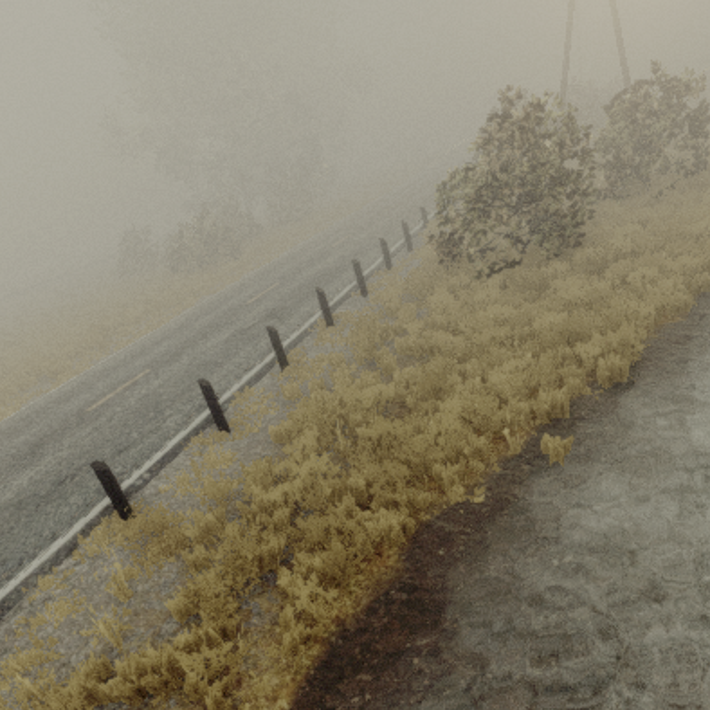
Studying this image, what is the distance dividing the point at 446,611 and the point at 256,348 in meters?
9.74

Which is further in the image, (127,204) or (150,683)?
(127,204)

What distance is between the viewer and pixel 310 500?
22.8 feet

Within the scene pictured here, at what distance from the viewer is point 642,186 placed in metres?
18.8

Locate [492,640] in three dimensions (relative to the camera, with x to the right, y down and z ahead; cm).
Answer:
(119, 247, 467)

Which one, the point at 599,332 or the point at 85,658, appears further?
the point at 599,332

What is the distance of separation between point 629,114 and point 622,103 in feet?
1.25

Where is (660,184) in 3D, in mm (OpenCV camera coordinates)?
(9153, -4929, 18390)

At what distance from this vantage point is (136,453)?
386 inches

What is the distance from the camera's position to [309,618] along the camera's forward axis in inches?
212

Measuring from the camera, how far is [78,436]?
11255mm

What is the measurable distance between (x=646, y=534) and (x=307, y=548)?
3.47 metres

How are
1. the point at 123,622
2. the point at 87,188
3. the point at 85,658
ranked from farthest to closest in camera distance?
the point at 87,188, the point at 123,622, the point at 85,658

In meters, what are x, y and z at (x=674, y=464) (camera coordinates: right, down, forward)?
(3.55, 1.24, 6.32)

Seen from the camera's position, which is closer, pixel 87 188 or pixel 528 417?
pixel 528 417

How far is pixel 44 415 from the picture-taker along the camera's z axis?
1354cm

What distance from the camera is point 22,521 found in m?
8.38

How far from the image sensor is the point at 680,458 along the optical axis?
6.38 meters

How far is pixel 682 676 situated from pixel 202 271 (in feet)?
96.2

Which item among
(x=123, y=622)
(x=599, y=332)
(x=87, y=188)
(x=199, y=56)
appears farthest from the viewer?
(x=87, y=188)

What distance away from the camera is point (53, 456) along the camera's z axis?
10.6 metres

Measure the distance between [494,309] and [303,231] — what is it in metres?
25.8

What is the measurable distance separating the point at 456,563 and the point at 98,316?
2468cm
